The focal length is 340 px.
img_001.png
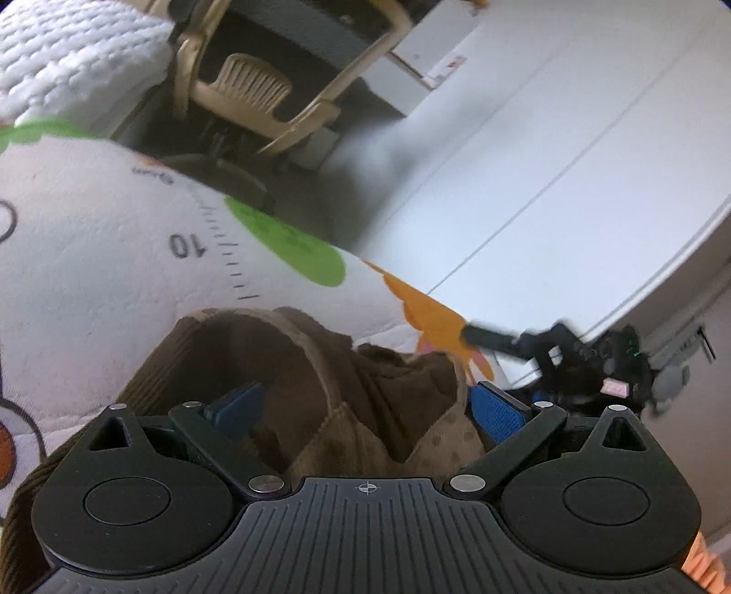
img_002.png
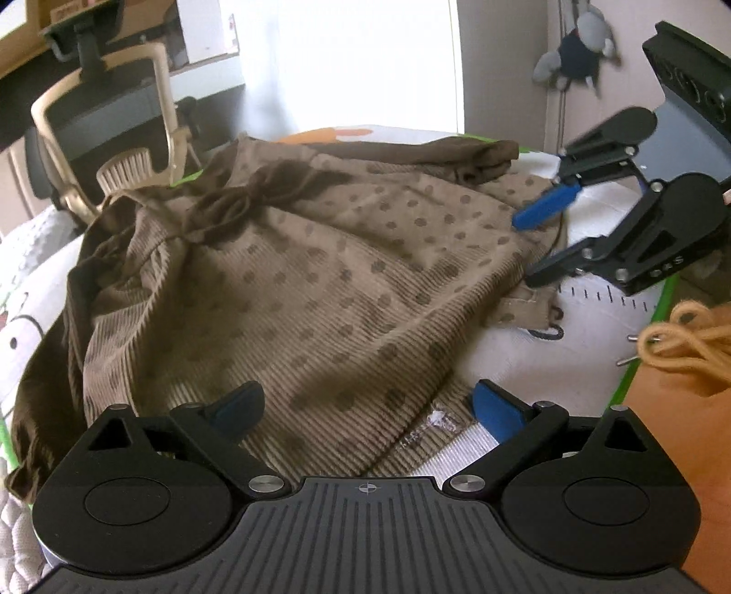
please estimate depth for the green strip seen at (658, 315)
~16.2 cm
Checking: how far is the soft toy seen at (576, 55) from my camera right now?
~73.7 cm
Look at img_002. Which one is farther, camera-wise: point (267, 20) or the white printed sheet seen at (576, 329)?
point (267, 20)
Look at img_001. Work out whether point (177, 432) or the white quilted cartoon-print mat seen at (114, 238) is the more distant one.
the white quilted cartoon-print mat seen at (114, 238)
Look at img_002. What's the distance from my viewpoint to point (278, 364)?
~17.2 cm
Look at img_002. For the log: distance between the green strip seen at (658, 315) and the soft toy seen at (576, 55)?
~110.1 cm
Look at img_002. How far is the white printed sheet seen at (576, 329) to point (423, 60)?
~78.4 cm
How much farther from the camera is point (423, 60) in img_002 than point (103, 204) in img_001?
49.6 cm
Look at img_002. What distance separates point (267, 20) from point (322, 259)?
~130.5 cm
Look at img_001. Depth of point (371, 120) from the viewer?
~144.0 cm
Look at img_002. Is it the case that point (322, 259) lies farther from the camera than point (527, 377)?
yes
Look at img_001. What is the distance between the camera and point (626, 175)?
~59.8 cm
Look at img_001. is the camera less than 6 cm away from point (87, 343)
no
